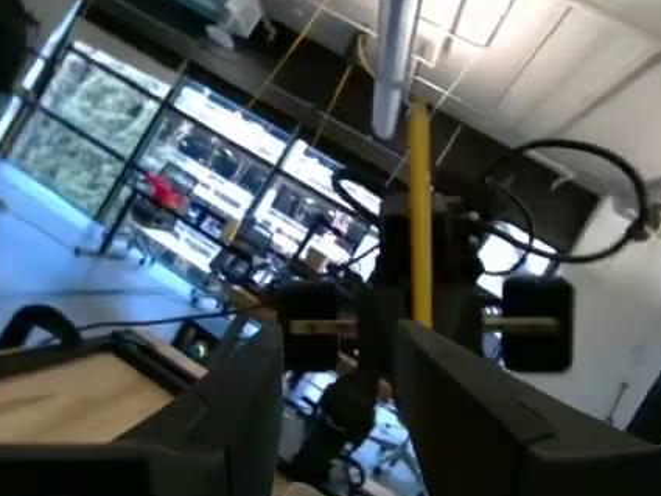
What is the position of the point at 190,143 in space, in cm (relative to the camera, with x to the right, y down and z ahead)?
(-136.7, -101.3, 483.3)

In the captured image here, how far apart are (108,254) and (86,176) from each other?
31.43 inches

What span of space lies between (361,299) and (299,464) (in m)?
0.517

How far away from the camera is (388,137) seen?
4.833 metres

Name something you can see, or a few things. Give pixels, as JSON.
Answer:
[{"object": "yellow pencil", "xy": [419, 206]}]

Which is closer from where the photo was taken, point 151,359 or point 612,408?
point 151,359

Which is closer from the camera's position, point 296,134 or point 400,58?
point 400,58

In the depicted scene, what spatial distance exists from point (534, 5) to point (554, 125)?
1.268m

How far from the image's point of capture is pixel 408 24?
3.438 m

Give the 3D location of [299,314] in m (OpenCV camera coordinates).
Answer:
(-0.022, 0.045, 0.341)

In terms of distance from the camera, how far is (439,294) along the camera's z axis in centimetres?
31.1

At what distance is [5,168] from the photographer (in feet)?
15.703

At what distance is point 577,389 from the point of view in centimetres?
452.2

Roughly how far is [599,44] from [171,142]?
358.5cm

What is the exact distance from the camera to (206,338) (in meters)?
2.629

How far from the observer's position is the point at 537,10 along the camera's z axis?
126.77 inches

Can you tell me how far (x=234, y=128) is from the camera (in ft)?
15.885

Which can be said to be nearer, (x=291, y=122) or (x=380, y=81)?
(x=380, y=81)
